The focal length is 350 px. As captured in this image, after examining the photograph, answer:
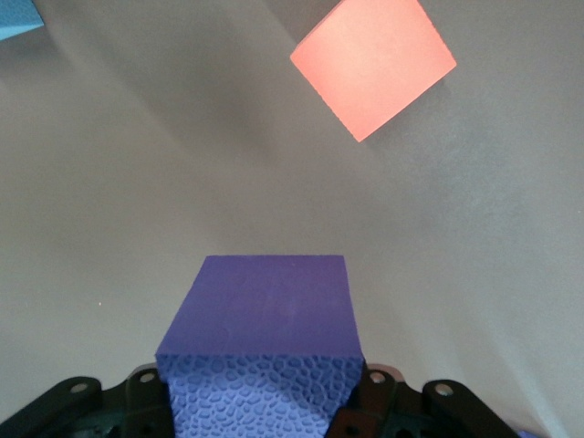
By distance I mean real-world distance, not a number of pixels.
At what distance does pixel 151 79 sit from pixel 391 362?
1.204ft

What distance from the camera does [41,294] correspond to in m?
0.39

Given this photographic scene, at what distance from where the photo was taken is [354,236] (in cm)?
30.9

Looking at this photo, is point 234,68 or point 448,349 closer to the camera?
point 234,68

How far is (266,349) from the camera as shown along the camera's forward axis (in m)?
0.10

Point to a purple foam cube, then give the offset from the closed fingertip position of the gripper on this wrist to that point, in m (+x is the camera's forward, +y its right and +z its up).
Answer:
[264,332], offset (-0.058, 0.001, 0.029)

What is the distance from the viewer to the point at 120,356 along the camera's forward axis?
0.44m

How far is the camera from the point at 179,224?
1.050ft

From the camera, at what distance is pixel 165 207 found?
31.1 centimetres

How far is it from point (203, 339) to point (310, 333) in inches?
1.25

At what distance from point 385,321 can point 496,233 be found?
5.47 inches

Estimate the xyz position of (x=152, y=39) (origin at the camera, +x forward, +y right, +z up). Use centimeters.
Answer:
(23.7, -9.6, 12.4)

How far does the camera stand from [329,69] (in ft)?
0.60

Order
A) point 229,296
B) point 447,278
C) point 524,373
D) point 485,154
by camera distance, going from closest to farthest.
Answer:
point 229,296 → point 485,154 → point 447,278 → point 524,373

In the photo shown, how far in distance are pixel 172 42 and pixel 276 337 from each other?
0.715 ft

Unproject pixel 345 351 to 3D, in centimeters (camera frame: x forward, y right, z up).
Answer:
(10.0, 1.4, -3.6)

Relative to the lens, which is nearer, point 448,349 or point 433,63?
point 433,63

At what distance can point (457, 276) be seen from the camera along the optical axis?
0.32 meters
